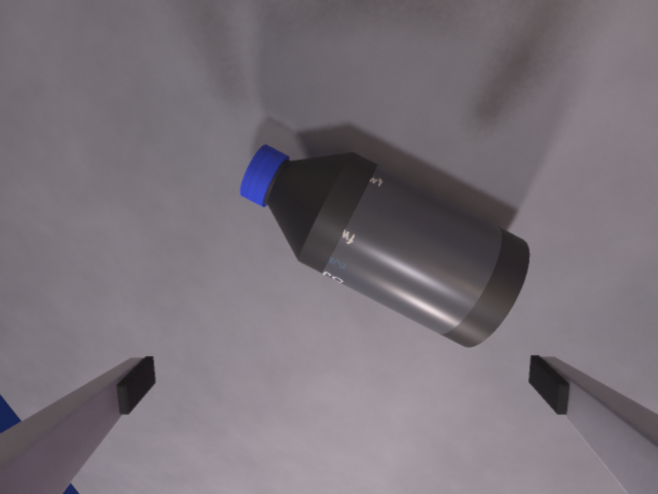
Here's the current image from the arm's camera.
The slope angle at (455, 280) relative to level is 23 degrees.
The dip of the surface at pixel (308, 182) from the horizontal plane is 53 degrees.
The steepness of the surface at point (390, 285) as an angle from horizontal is 9 degrees.
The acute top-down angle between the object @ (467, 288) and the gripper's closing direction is 25 degrees.
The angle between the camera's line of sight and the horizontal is 58 degrees.
